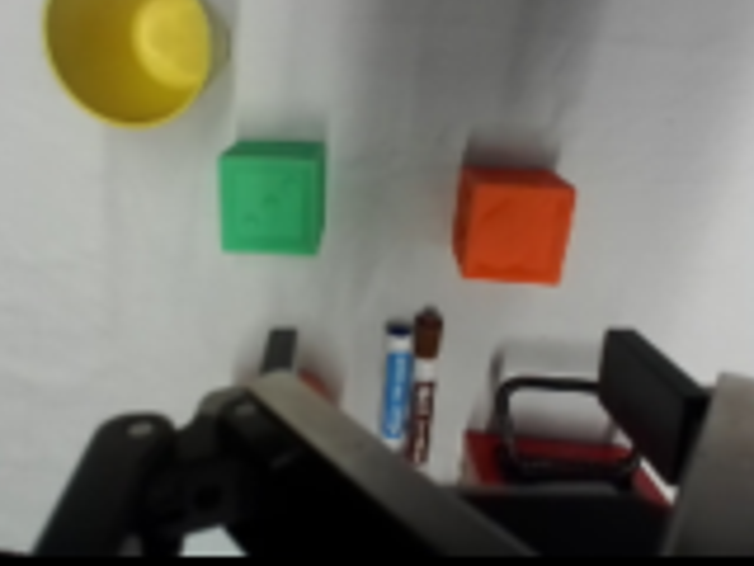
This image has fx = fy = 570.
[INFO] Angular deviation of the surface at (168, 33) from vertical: 90°
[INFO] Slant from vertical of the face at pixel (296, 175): 88°
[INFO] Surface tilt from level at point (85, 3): 86°
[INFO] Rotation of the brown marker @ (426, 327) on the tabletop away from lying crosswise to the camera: 87°
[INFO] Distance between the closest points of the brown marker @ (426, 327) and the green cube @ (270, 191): 9.4 centimetres
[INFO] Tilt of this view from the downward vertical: 21°
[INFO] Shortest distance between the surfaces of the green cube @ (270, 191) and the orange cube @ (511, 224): 7.7 centimetres
